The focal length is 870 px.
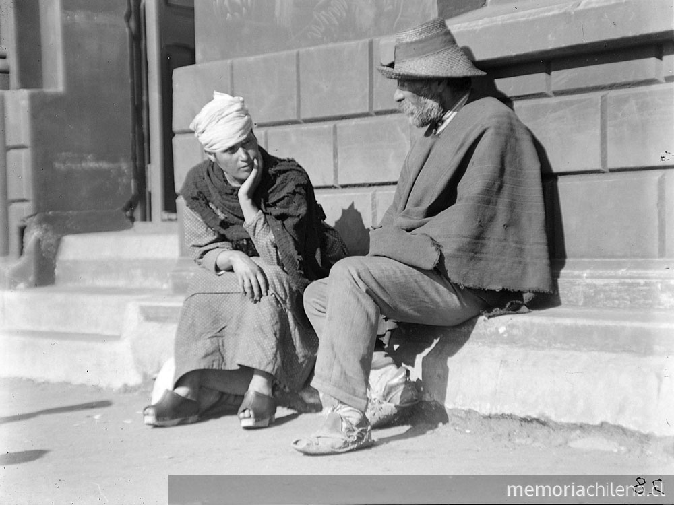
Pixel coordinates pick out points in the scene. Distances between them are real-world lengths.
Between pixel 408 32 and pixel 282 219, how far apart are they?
1.13 metres

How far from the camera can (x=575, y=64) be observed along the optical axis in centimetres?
416

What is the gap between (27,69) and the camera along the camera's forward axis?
7.06 m

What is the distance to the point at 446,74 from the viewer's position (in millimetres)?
4121

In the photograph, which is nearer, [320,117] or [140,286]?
[320,117]

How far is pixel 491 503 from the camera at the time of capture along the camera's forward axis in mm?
2908

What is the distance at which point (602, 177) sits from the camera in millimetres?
4098

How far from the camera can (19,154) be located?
690 centimetres

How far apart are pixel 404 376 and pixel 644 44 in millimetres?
1869

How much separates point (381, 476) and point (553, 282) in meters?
1.42

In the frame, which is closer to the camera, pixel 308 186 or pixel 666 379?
pixel 666 379

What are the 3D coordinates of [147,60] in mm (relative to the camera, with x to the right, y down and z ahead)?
(-1678, -1701, 7656)

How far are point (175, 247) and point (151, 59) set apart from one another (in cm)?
210

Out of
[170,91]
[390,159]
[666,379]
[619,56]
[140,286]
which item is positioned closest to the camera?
[666,379]

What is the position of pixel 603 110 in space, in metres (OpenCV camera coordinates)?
(1.26, -0.67, 4.08)

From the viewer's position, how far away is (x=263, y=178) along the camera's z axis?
4453 millimetres

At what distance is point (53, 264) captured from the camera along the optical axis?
6918 mm

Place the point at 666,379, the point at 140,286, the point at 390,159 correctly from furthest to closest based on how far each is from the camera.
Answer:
1. the point at 140,286
2. the point at 390,159
3. the point at 666,379

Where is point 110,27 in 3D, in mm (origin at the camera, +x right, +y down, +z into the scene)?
(-1916, -1905, 7316)

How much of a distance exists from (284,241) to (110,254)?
2.75m

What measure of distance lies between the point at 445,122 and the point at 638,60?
934 mm

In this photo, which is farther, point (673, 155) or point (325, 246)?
point (325, 246)

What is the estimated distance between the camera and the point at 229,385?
4.43 m
